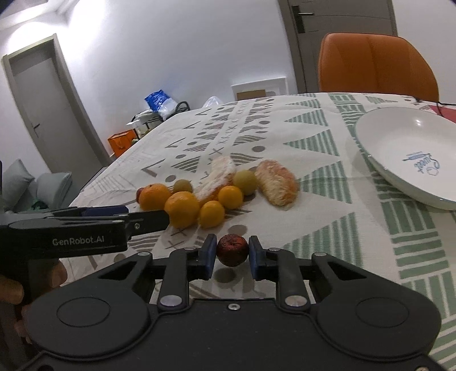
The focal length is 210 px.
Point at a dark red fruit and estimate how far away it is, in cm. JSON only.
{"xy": [232, 250], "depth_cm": 12.1}
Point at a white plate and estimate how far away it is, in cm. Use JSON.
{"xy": [399, 148], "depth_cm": 21.0}
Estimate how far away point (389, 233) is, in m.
0.142
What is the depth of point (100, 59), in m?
1.696
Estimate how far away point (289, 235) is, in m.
0.175
